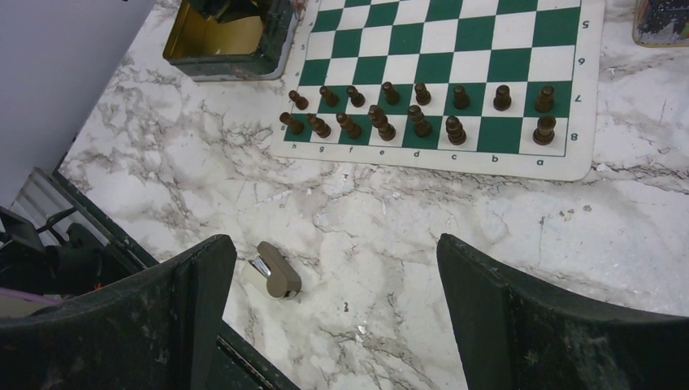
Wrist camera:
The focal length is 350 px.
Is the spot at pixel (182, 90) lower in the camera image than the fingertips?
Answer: no
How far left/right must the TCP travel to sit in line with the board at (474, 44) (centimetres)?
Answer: right 13.9
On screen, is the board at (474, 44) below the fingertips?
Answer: no
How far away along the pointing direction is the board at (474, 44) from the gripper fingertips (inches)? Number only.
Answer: 10.8
